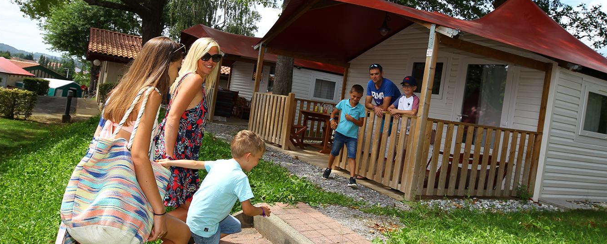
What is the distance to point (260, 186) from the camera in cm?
559

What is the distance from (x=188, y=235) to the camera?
2672 millimetres

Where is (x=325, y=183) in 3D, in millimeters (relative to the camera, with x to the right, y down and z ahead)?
(336, 946, 6821)

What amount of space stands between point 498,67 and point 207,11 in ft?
84.2

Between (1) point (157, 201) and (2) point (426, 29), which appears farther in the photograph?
(2) point (426, 29)

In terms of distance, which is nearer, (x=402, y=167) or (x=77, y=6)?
(x=402, y=167)

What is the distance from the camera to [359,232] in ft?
14.1

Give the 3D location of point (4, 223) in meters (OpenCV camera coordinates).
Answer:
(-3.46, 1.18, 5.13)

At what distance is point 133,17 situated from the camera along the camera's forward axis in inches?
1655

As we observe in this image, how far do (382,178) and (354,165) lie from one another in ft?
1.71

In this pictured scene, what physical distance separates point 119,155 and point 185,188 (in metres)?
1.40

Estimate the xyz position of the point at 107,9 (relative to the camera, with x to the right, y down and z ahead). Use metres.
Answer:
(-17.87, -10.22, 40.82)

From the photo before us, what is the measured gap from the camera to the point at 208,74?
10.9 feet

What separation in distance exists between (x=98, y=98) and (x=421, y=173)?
22.1m

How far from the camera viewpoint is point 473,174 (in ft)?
23.5

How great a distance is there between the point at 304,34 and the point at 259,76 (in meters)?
1.57

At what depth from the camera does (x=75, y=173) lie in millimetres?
2110

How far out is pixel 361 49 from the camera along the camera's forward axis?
1202cm

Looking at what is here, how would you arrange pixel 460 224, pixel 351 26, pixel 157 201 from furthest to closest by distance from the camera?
1. pixel 351 26
2. pixel 460 224
3. pixel 157 201

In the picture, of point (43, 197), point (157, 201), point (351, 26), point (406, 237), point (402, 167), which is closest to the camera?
point (157, 201)

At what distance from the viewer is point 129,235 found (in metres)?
2.12

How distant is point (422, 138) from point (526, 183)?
2960 mm

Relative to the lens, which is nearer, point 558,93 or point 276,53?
point 558,93
